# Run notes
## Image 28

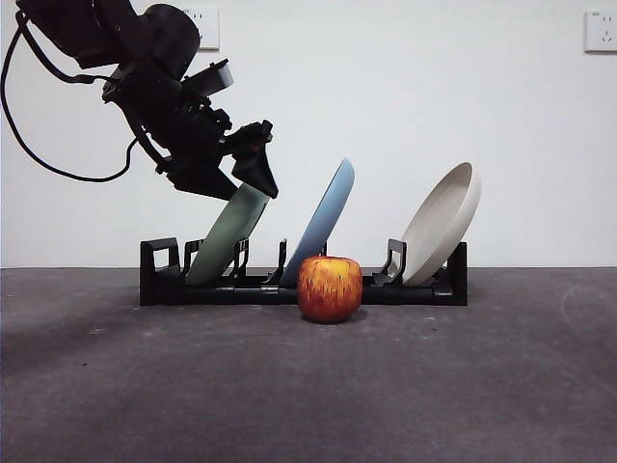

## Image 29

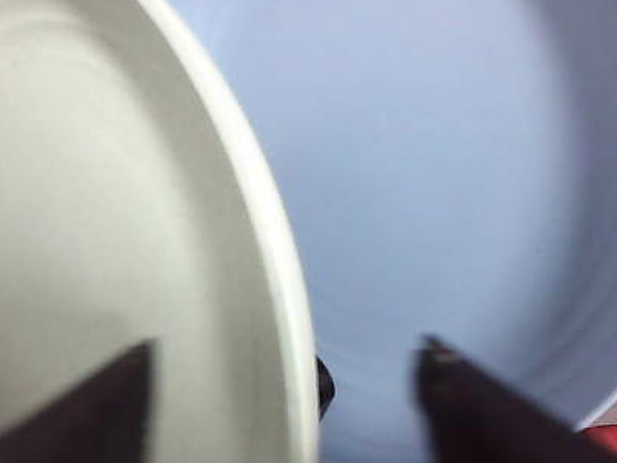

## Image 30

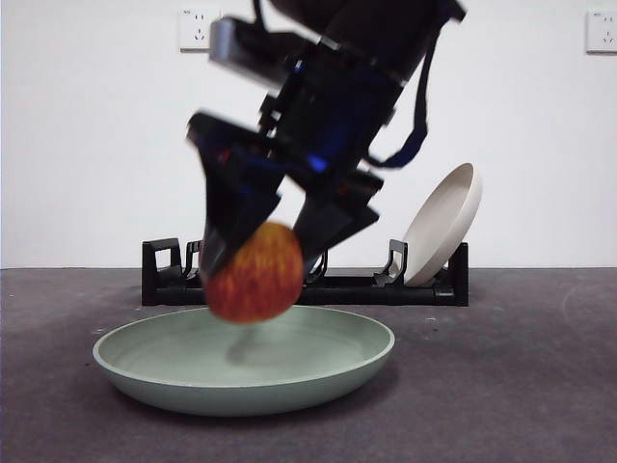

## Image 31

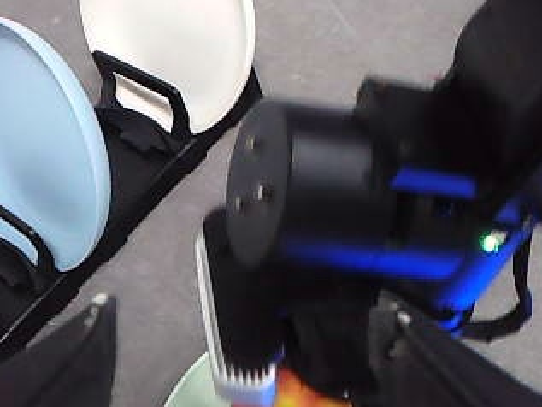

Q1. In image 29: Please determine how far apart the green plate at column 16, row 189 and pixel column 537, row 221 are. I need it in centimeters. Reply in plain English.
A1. roughly 14.1 cm

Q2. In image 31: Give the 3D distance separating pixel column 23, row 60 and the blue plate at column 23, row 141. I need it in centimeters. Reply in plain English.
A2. About 7.5 cm apart.

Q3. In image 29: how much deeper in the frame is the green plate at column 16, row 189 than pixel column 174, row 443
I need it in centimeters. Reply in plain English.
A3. It's 3.1 cm deeper.

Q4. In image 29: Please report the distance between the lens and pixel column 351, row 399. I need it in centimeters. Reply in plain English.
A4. Roughly 23.5 cm.

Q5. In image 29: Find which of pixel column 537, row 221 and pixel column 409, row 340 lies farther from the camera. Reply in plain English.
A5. The more distant is pixel column 409, row 340.

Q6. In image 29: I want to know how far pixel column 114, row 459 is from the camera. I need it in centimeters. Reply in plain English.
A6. Pixel column 114, row 459 sits about 10.8 cm away.

